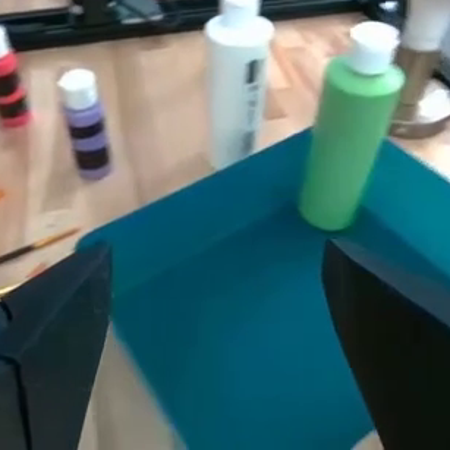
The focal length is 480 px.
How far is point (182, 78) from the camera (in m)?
0.55
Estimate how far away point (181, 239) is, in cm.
36.2
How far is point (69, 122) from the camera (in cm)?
39.5
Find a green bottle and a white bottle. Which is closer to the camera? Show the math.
Green bottle: at (364, 78), depth ~ 30.0 cm
White bottle: at (239, 31), depth ~ 34.9 cm
Compare the depths: 30.0 < 34.9
Closer to the camera: green bottle
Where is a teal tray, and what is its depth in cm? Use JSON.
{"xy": [220, 312], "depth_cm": 34.2}
